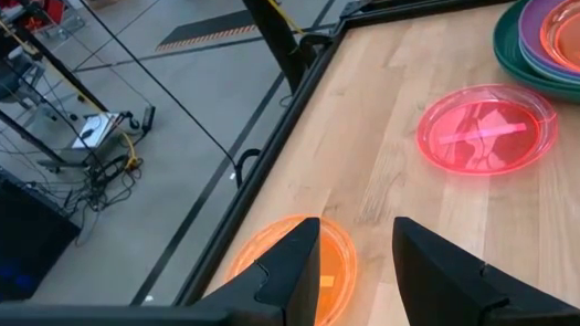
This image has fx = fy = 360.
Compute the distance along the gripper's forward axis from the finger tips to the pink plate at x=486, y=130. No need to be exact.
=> Looks like 0.34 meters.
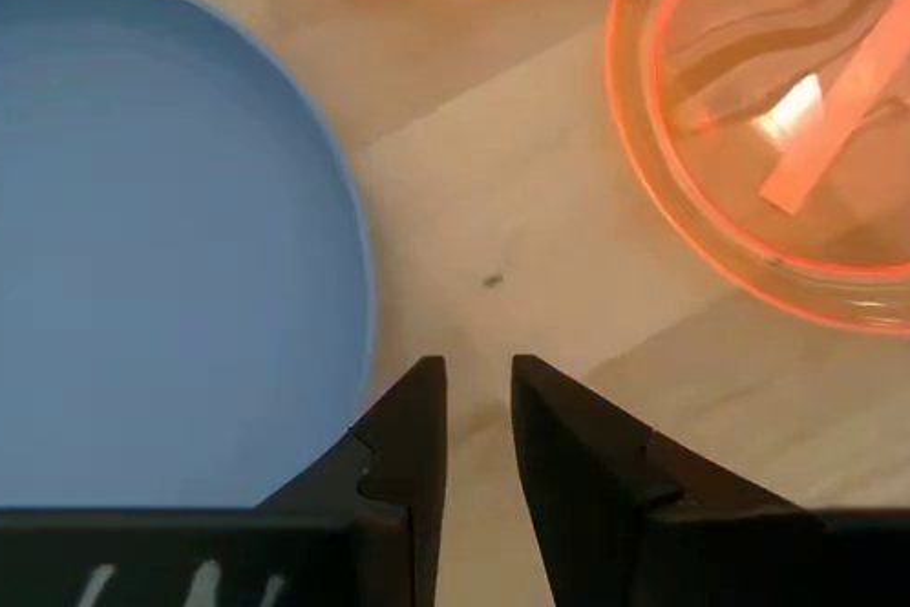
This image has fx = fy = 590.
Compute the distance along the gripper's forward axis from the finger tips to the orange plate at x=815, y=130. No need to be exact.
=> Looks like 0.09 meters.
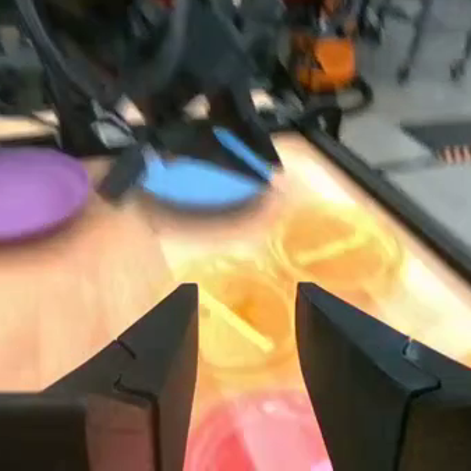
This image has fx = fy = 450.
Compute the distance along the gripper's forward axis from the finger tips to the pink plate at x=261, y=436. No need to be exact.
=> Looks like 0.15 meters.
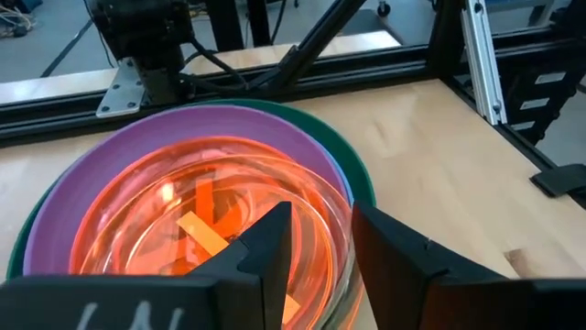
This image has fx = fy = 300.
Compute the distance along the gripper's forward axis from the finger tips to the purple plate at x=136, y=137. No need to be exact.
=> Looks like 0.12 meters.
